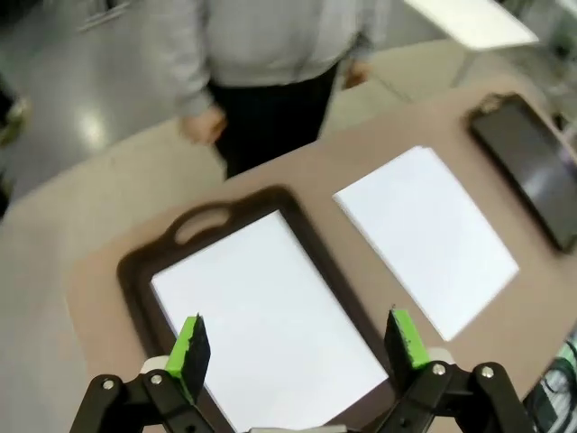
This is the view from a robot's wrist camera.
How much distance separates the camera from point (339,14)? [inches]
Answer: 20.1 in
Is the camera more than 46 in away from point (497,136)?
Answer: no
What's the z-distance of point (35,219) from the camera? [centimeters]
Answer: 135.1 cm
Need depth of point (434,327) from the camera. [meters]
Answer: 0.441 m
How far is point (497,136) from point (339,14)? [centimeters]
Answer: 43.7 cm
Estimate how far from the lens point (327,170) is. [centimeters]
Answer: 54.2 cm
